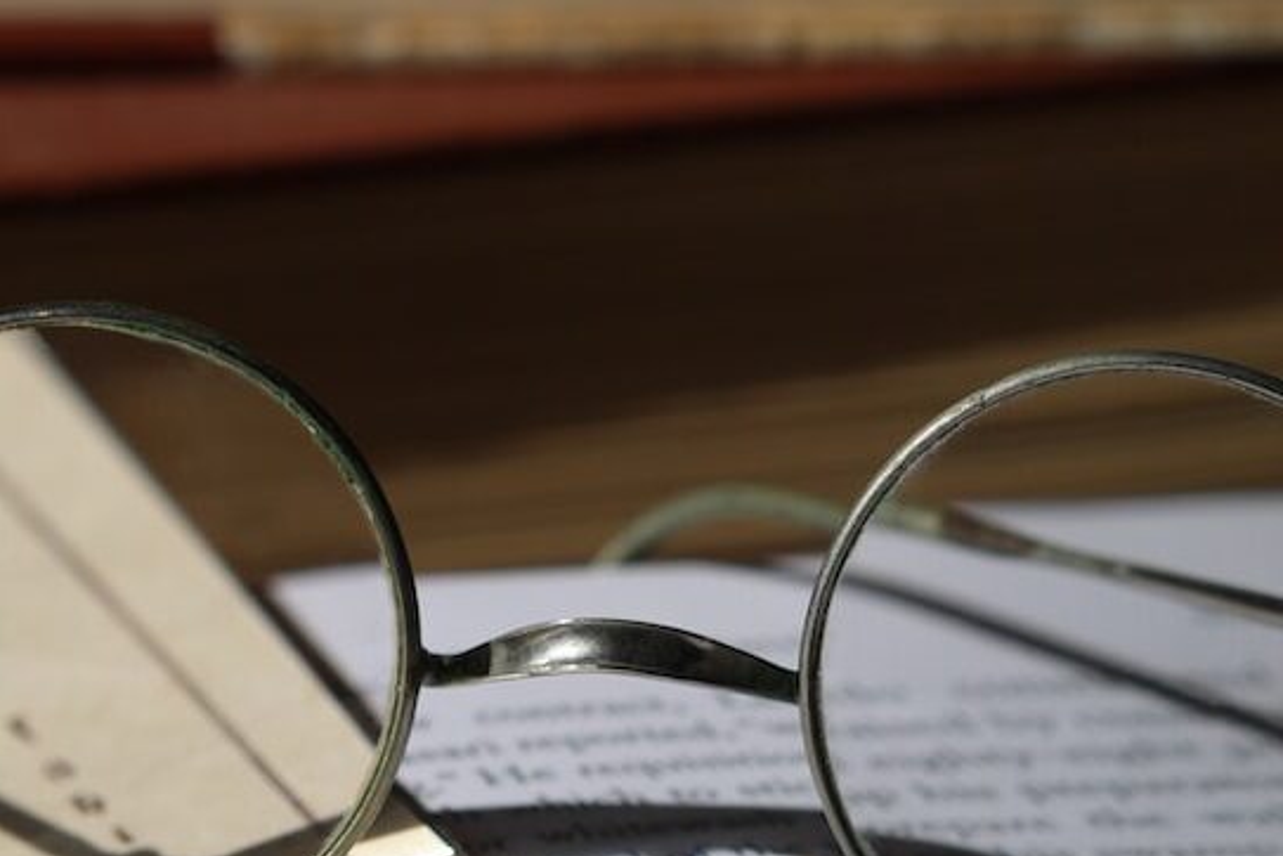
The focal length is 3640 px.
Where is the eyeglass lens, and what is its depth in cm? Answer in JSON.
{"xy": [55, 642], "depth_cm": 24.8}
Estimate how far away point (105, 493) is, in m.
0.259
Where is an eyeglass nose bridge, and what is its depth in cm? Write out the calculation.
Position in the image: (610, 656)
Endpoints: (426, 651), (795, 675)
Apparent size = √((795 − 426)² + (675 − 651)²) = 370 px
Real size ≈ 2.2 cm
Distance = focal length × real size / apparent size = 3640 × 2.2 / 370 = 21.6 cm
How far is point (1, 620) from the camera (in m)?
0.251
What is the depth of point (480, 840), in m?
0.228
